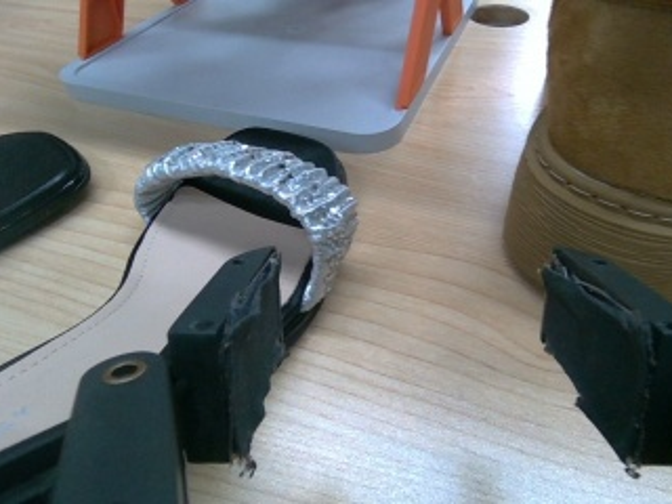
Q1. What's the distance from my viewpoint to pixel [97, 152]?
A1. 27.1 centimetres

Q2. What's the distance from my viewpoint to pixel [528, 334]?
A2. 16.3 centimetres

Q3. What's the distance from my viewpoint to pixel [263, 78]?
A3. 30.1 centimetres

Q4. What's the distance from my viewpoint to pixel [523, 322]?
A4. 16.7 centimetres

Q5. What's the distance from my viewpoint to pixel [5, 124]?
A5. 30.0 centimetres

Q6. What's the distance from my viewpoint to pixel [572, 217]?
A6. 14.8 centimetres

